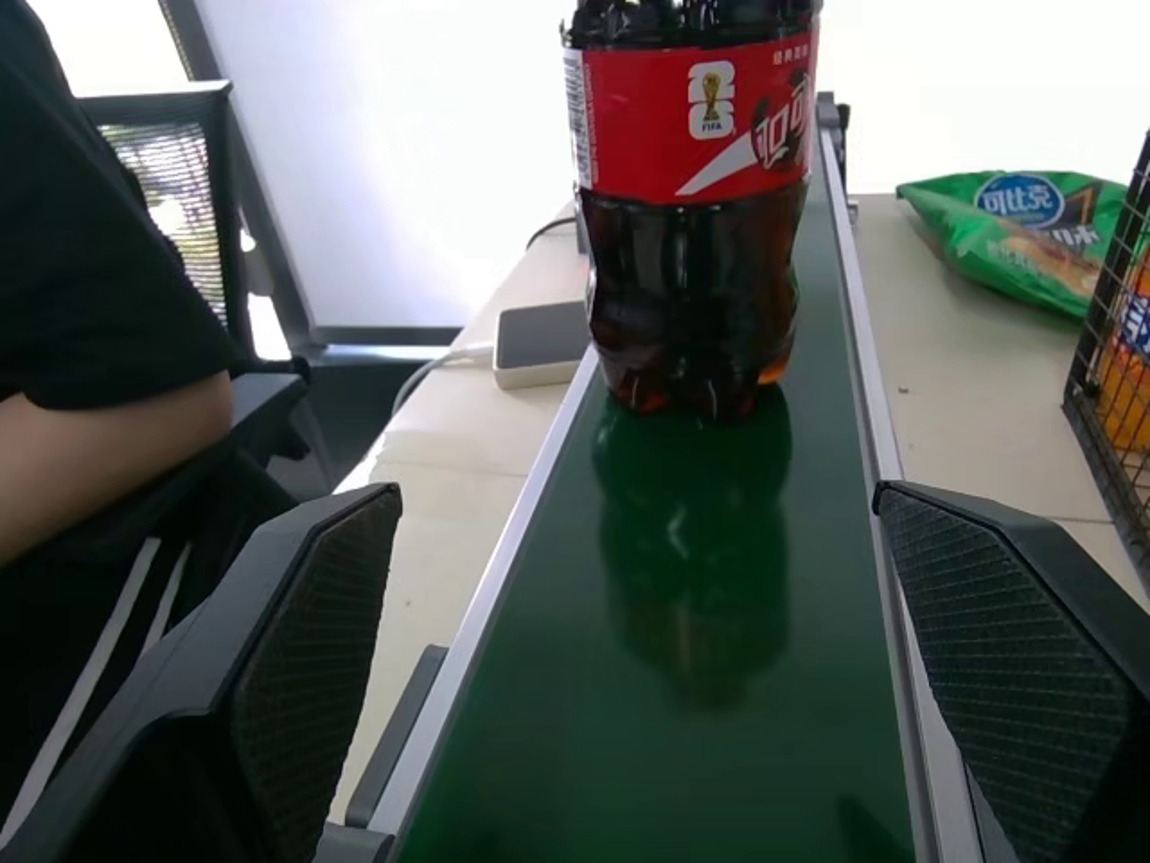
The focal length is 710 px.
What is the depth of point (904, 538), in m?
0.096
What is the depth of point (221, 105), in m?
0.697
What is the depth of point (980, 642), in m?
0.078
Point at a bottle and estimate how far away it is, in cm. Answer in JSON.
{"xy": [689, 90], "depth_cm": 15.9}
